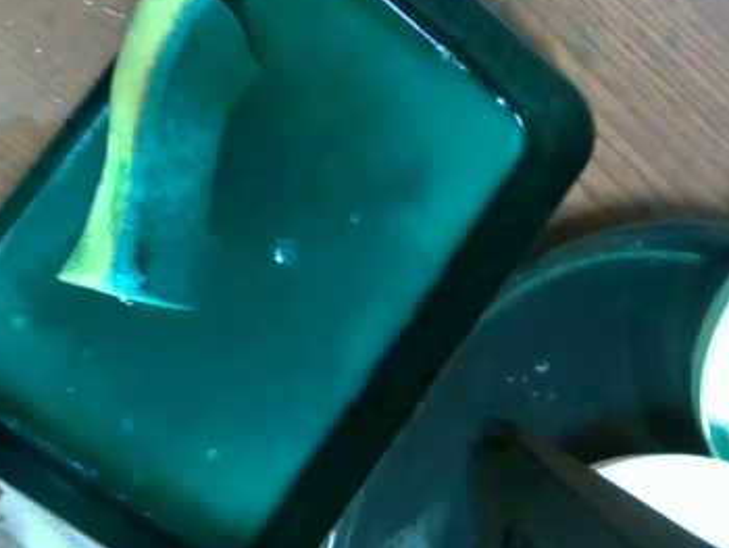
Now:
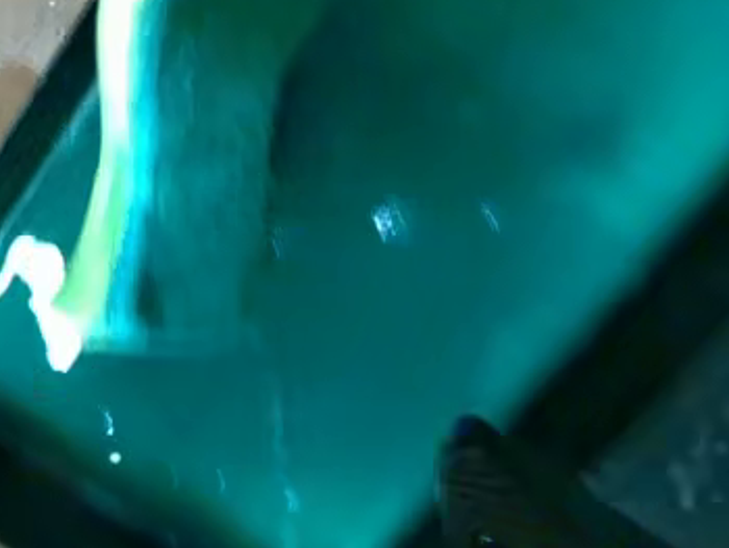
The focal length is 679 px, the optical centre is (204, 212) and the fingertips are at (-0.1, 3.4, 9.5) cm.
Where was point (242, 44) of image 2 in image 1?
[203, 104]
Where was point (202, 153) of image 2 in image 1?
[176, 170]
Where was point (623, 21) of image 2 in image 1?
[418, 113]
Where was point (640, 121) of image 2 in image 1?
[432, 176]
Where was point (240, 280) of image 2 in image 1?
[193, 264]
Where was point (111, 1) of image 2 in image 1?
[127, 67]
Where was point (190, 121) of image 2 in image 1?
[170, 148]
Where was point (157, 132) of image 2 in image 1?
[150, 152]
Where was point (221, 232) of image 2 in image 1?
[185, 225]
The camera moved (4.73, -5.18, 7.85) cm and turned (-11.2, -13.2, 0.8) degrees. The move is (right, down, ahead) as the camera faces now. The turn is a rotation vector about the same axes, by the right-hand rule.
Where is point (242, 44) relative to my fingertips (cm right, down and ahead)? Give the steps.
Match in image 1: (203, 104)
Lens distortion: small
With the camera's turn undone = (203, 104) rotated by (11.2, 13.2, -0.8) degrees = (364, -45)
Shift in x = 364 − 242 = 122 px
Pixels from centre = 364 − 204 = 160 px
Depth = (focal length × move right − pixels from centre × move ahead) / shift = (679 × 4.73 − 160 × 7.85) / 122 = (3211.67 − 1256) / 122 = 1955.67 / 122 = 16.0 cm
Right of the camera = (x − centre x) × depth / focal length = (242 − 204) × 16.0 / 679 = 0.9 cm
Down from the camera = (y − centre y) × depth / focal length = (44 − 212) × 16.0 / 679 = -4.0 cm
Offset = (right, down, depth) − fingertips = (0.9, -4.0, 16.0) − (-0.1, 3.4, 9.5) = (1.0, -7.4, 6.5) cm
Is that point where the fingertips would close? no
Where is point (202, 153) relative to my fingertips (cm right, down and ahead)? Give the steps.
Match in image 1: (176, 170)
Lens distortion: small
With the camera's turn undone = (176, 170) rotated by (11.2, 13.2, -0.8) degrees = (335, 30)
Shift in x = 335 − 202 = 133 px
Pixels from centre = 335 − 204 = 131 px
Depth = (focal length × move right − pixels from centre × move ahead) / shift = (679 × 4.73 − 131 × 7.85) / 133 = (3211.67 − 1028.35) / 133 = 2183.32 / 133 = 16.4 cm
Right of the camera = (x − centre x) × depth / focal length = (202 − 204) × 16.4 / 679 = 0.0 cm
Down from the camera = (y − centre y) × depth / focal length = (153 − 212) × 16.4 / 679 = -1.4 cm
Offset = (right, down, depth) − fingertips = (0.0, -1.4, 16.4) − (-0.1, 3.4, 9.5) = (0.1, -4.8, 6.9) cm
Is that point where the fingertips would close? no
